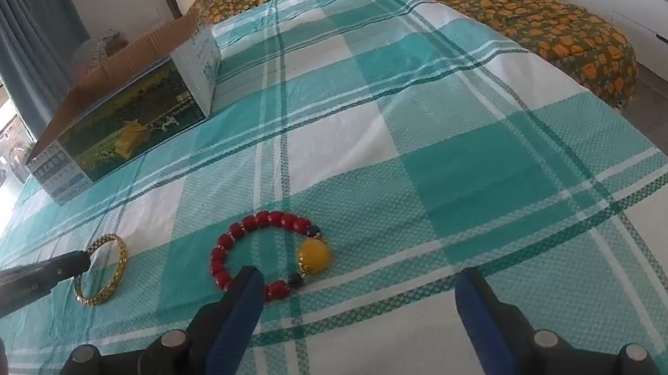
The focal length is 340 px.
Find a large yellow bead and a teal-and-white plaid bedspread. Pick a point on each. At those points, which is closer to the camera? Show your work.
Large yellow bead: pixel (314, 254), depth ≈ 16.5 cm
Teal-and-white plaid bedspread: pixel (436, 150), depth ≈ 20.9 cm
Comparison: 16.5 < 20.9
Closer to the camera: large yellow bead
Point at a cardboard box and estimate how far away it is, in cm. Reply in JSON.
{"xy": [152, 91], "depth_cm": 29.0}
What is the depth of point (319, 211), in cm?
20.1
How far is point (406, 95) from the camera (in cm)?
26.0
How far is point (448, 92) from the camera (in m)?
0.250
